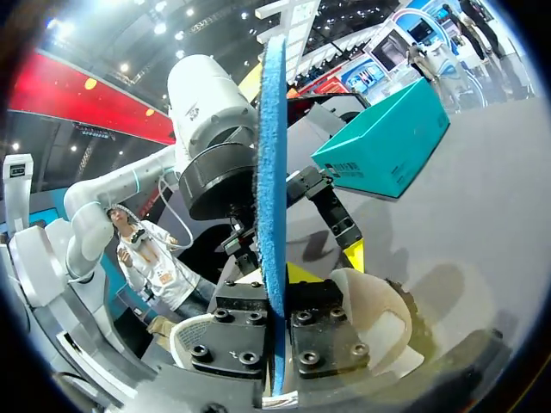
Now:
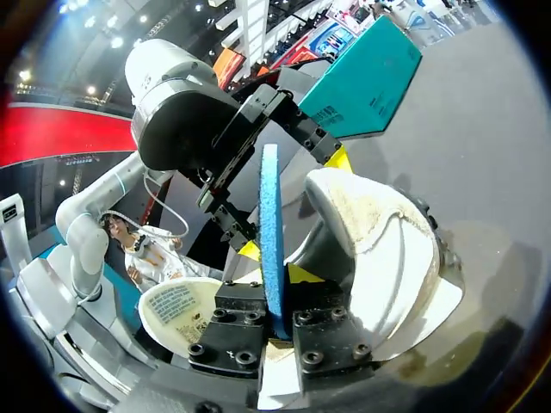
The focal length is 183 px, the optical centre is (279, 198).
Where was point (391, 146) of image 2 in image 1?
[401, 216]
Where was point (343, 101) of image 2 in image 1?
[368, 163]
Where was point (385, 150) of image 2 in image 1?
[394, 218]
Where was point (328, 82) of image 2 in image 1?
[358, 144]
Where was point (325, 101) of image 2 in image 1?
[351, 158]
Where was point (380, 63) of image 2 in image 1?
[409, 130]
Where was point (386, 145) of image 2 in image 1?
[397, 215]
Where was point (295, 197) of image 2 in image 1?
[301, 237]
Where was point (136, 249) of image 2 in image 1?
[132, 241]
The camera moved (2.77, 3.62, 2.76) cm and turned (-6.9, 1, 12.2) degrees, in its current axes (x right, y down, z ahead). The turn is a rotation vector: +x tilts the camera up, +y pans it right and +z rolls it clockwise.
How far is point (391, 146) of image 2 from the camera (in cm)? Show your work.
Same point in image 1: (401, 216)
Lens distortion: too large to triangulate
Depth by eye ≈ 23.2 cm
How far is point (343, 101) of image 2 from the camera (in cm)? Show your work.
Same point in image 1: (368, 163)
Lens distortion: too large to triangulate
Depth by eye ≈ 27.8 cm
